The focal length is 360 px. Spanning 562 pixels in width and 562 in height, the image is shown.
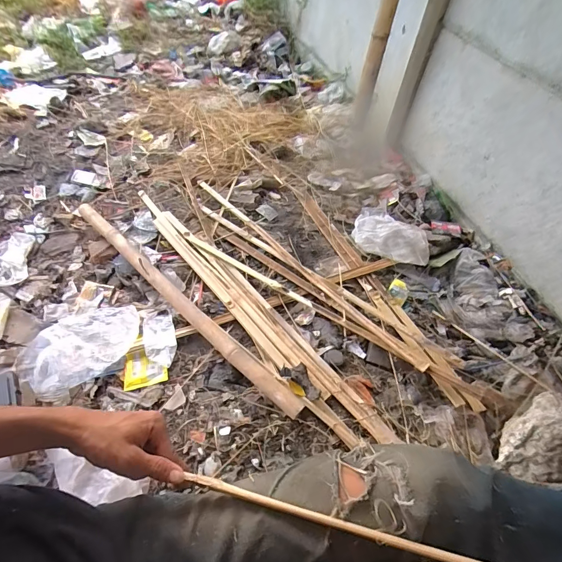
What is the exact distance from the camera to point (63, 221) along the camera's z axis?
3.575 ft

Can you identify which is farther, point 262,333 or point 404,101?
point 404,101

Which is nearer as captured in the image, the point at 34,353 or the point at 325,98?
the point at 34,353

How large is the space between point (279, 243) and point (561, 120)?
2.397 feet

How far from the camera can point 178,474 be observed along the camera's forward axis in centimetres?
38.8

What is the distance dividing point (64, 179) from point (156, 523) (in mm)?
1184

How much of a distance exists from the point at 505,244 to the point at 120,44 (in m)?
1.836

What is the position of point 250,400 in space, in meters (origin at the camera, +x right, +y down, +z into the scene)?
(-0.070, 0.269, 0.796)

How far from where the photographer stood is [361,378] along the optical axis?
0.851 metres

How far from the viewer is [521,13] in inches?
36.89

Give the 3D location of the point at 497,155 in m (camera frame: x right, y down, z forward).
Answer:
(0.597, -0.346, 1.057)

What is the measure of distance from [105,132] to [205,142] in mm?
389

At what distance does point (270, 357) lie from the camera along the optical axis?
860mm

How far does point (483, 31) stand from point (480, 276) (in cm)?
67.1

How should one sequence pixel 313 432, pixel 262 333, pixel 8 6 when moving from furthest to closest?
pixel 8 6
pixel 262 333
pixel 313 432

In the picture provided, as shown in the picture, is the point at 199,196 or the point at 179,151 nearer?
the point at 199,196

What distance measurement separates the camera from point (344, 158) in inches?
56.24

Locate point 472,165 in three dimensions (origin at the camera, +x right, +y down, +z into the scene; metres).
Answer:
(0.575, -0.348, 1.145)

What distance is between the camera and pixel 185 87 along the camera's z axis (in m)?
1.619

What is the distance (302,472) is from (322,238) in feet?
2.640

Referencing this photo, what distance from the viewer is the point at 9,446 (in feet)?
1.174

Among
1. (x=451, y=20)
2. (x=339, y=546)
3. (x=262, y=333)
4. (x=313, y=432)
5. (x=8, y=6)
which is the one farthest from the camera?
(x=8, y=6)

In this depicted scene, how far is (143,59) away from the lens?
171.8 centimetres
